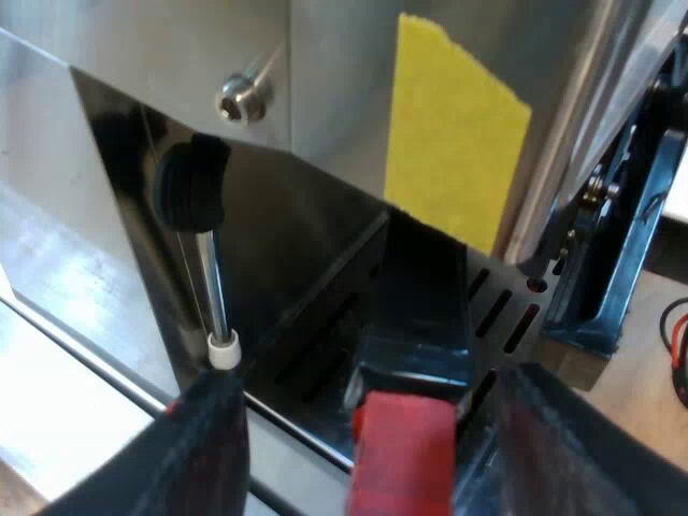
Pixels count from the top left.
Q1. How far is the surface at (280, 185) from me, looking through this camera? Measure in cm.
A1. Approximately 26.5 centimetres.

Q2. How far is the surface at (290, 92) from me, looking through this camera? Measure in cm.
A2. Approximately 13.3 centimetres.

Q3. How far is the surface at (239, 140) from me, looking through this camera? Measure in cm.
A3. Approximately 15.1 centimetres.

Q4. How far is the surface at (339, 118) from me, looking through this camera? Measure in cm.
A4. Approximately 13.0 centimetres.

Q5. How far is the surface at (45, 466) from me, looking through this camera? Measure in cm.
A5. Approximately 27.4 centimetres.

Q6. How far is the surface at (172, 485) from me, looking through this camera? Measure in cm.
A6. Approximately 8.3 centimetres.

